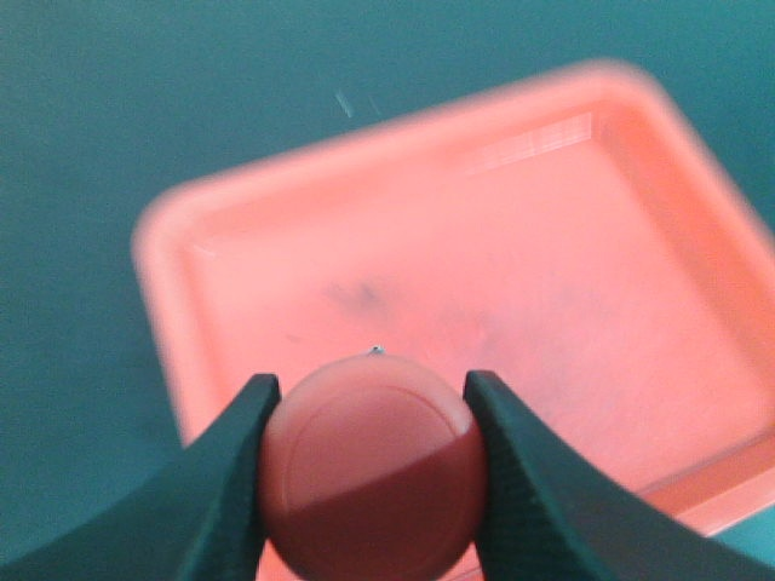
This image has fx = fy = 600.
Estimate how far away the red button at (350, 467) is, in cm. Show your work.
Real span: about 3.4 cm
Opposite edges: (259, 467), (484, 467)
Span in pixels = 484 - 259 = 225 px
Depth = focal length * real span / span in pixels = 600 * 3.4 / 225 = 9.1 cm
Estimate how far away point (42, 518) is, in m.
0.296
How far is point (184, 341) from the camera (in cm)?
30.2
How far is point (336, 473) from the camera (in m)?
0.080
